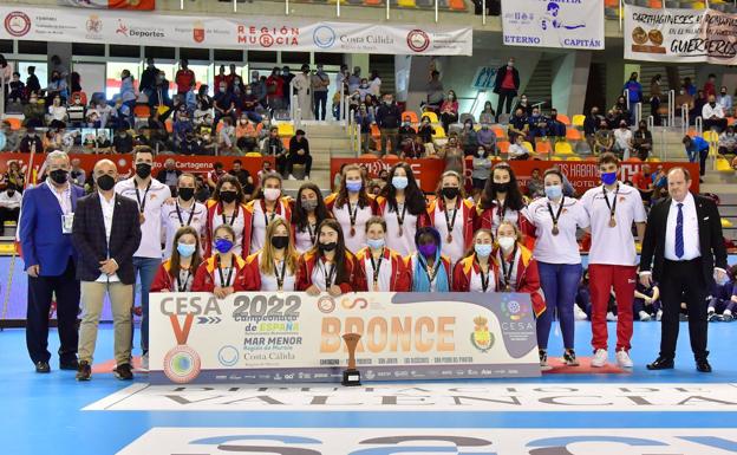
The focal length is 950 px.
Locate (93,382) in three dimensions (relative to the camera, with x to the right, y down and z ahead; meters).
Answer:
(-2.49, 1.40, 8.57)

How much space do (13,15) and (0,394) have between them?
671 inches

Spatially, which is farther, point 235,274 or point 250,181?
point 250,181

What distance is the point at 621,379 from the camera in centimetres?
879

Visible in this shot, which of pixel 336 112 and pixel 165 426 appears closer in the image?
pixel 165 426

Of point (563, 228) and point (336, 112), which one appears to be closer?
point (563, 228)

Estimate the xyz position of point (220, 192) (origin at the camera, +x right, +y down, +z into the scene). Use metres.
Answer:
(-1.50, -0.36, 9.59)

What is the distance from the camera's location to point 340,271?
344 inches

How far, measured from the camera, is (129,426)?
6.41 meters

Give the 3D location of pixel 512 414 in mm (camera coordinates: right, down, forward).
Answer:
(1046, 1360, 6898)

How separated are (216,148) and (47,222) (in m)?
11.9

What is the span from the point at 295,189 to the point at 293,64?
44.7 feet

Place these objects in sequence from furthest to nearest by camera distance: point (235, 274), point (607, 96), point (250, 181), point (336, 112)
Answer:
1. point (607, 96)
2. point (336, 112)
3. point (250, 181)
4. point (235, 274)

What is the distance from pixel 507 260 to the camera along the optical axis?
30.1 feet

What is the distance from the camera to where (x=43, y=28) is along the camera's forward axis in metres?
23.1

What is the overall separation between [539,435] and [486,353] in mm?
2724

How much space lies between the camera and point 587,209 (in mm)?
9891

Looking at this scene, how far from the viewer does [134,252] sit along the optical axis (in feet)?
29.1

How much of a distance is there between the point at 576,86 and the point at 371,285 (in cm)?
2191

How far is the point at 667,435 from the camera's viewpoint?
6.11 m

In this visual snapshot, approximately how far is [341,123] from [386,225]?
598 inches

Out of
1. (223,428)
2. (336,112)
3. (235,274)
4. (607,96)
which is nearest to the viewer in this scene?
(223,428)

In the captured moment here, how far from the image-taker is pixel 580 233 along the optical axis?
18766 mm
